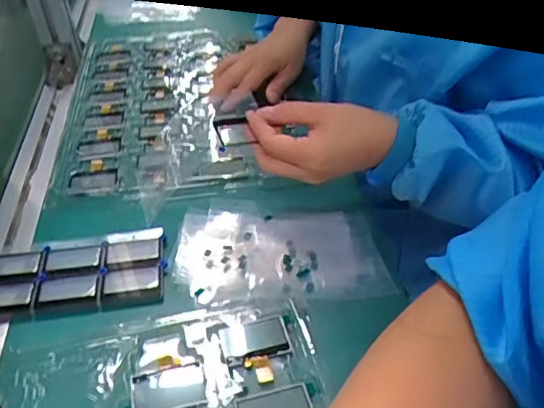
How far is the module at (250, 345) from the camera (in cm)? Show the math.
Edge pixels: (221, 355), (289, 338)
Physical size ≈ 4.9 cm
Apparent size = √((289 - 221)² + (355 - 338)²) = 70 px
Focal length ≈ 520 px
Distance from the camera = focal length · physical size / apparent size = 520 · 4.9 / 70 = 36.4 cm
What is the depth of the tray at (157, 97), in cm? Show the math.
Edge pixels: (55, 168), (249, 166)
Physical size ≈ 23.1 cm
Apparent size = √((249 - 55)² + (168 - 166)²) = 194 px
Distance from the camera = focal length · physical size / apparent size = 520 · 23.1 / 194 = 61.9 cm
